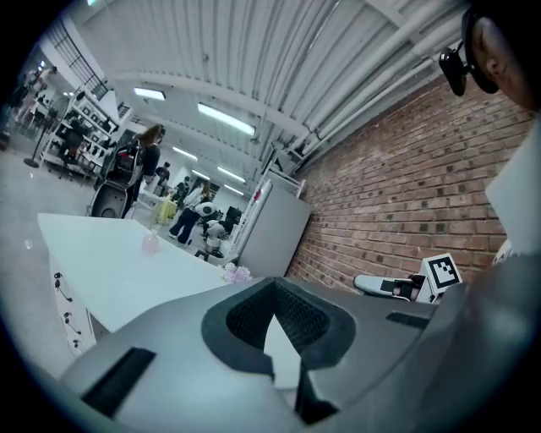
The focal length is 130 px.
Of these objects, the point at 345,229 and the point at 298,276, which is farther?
the point at 298,276

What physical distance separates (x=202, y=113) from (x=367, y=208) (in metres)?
3.662

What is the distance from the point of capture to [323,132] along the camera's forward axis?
143.0 centimetres

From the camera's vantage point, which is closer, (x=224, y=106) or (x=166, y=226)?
(x=224, y=106)

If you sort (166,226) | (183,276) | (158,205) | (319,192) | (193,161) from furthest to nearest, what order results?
(193,161)
(166,226)
(158,205)
(319,192)
(183,276)

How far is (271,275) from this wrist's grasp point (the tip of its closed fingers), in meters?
1.180

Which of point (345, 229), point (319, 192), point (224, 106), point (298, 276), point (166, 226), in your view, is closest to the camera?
point (345, 229)

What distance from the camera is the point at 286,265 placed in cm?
120.8

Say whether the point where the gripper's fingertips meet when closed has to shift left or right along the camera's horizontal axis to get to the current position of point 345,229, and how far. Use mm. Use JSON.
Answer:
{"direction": "right", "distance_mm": 525}

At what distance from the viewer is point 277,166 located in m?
2.440

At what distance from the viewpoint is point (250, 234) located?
1.124 metres

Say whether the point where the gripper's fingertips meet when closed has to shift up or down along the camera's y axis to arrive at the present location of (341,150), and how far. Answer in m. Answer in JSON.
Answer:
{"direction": "up", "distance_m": 0.839}

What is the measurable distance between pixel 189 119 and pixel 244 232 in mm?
3781

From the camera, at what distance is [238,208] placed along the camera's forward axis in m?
4.241

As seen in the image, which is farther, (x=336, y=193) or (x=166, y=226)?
(x=166, y=226)

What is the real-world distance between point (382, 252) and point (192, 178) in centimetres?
538.8

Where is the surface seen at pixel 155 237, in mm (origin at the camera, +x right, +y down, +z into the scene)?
(-525, 103, 456)

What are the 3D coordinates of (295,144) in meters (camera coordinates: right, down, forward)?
(0.390, -1.185, 1.972)

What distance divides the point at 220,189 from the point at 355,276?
4385 millimetres

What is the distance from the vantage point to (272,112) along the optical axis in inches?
68.76

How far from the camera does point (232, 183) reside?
4204 millimetres

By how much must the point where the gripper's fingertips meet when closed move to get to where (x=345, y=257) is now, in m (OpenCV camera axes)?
(0.467, 0.227, 0.633)

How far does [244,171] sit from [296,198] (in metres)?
3.421

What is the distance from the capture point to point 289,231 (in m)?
1.228

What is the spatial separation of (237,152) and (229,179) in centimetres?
99.4

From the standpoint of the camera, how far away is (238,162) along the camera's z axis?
155.65 inches

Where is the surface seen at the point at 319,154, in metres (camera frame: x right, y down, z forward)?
(0.815, -1.030, 1.992)
